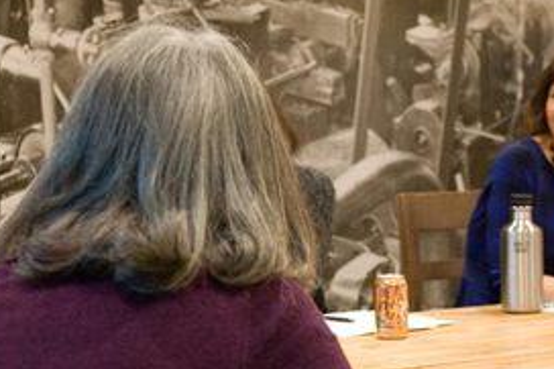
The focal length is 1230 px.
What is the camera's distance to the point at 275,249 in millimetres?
1110

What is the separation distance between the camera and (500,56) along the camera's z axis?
5.77 meters

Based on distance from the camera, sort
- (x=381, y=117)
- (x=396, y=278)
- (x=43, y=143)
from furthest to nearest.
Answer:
(x=381, y=117), (x=43, y=143), (x=396, y=278)

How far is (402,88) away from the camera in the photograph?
216 inches

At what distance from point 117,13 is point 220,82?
12.0 ft

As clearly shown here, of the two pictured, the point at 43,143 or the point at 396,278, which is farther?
the point at 43,143

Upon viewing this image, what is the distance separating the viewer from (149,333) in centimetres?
104

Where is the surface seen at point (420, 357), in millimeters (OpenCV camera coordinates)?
(279, 337, 2413)

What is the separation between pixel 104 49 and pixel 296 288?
32cm

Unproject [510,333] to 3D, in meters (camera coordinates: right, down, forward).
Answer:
(0.51, 0.33, 2.72)

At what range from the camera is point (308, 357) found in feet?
3.42

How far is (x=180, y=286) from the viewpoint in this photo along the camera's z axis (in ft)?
3.48

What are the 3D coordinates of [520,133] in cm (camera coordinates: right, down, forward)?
(112, -23, 580)

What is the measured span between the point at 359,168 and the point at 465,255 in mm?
1823

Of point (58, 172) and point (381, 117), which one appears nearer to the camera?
point (58, 172)

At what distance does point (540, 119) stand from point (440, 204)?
39 cm

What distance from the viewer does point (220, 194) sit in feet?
3.75

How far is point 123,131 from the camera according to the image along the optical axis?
3.77 ft

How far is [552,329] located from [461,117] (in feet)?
9.72

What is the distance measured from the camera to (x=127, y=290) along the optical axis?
107 cm

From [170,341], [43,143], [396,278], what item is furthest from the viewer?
[43,143]

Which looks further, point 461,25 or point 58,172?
point 461,25

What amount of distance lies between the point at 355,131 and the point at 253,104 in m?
4.19
